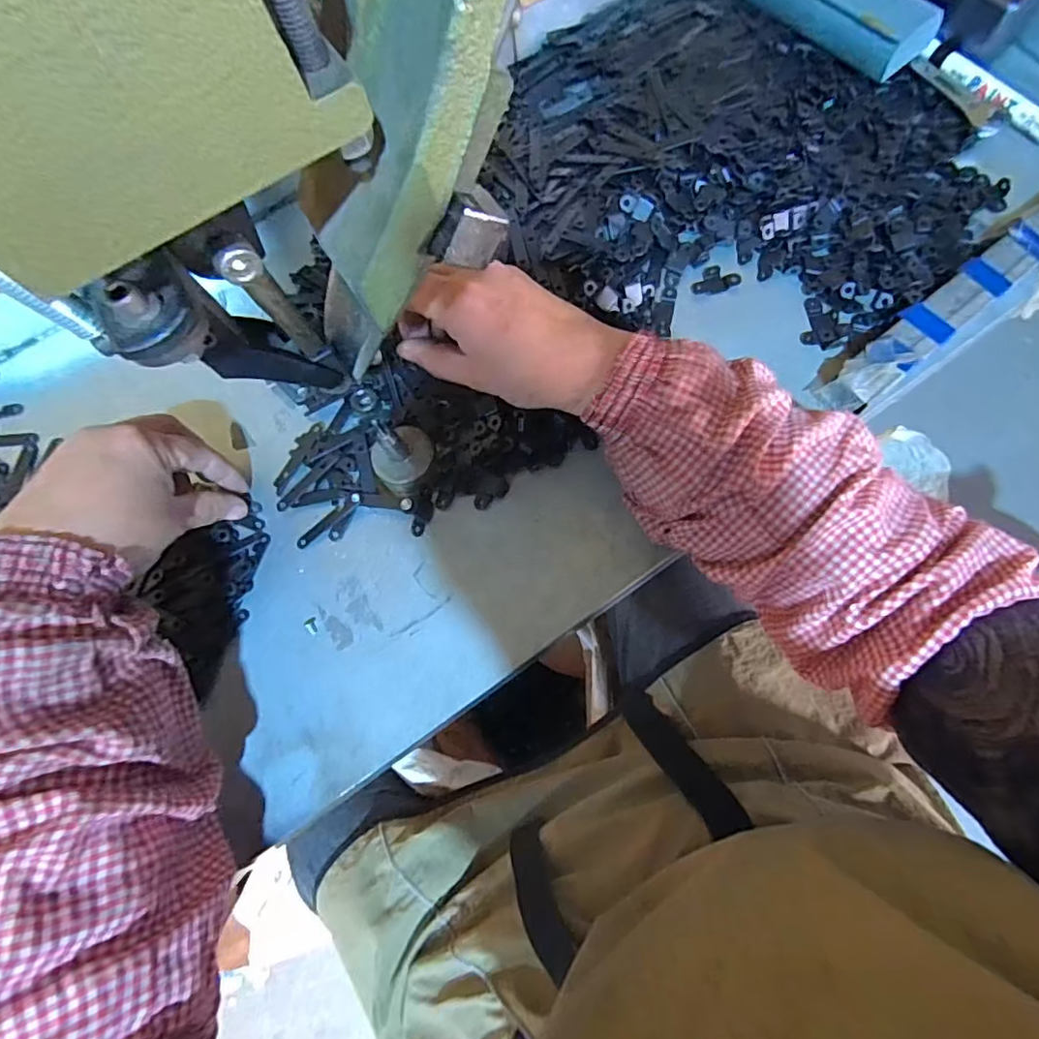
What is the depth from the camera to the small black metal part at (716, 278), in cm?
39.7
